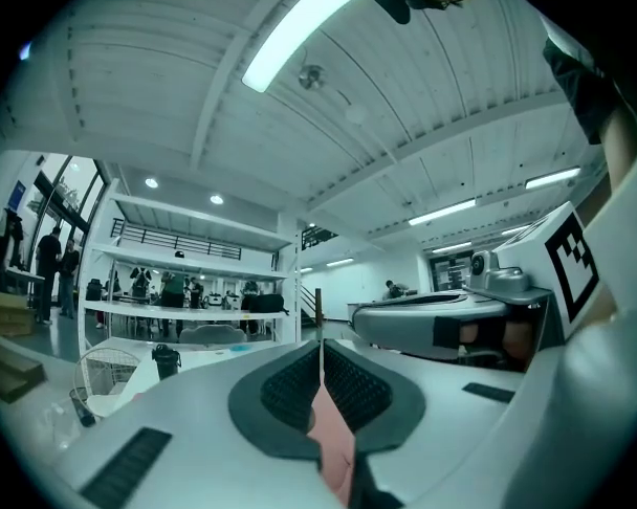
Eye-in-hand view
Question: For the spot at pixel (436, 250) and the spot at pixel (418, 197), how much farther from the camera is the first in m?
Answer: 1.99 meters

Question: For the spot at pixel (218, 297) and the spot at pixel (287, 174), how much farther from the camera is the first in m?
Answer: 2.34 meters

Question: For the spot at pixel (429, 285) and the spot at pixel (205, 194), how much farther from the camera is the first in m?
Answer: 2.39 meters

